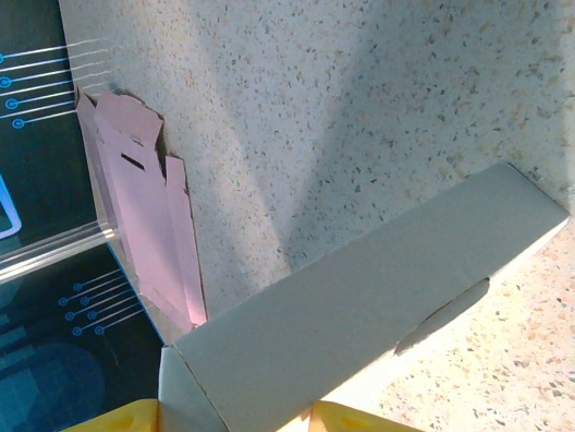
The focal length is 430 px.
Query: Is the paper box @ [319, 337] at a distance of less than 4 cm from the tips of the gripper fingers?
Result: yes
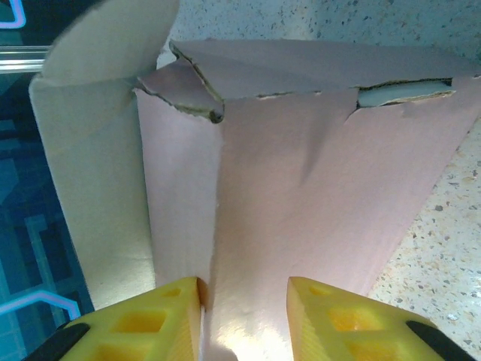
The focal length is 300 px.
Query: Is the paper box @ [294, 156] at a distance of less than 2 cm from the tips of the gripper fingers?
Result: no
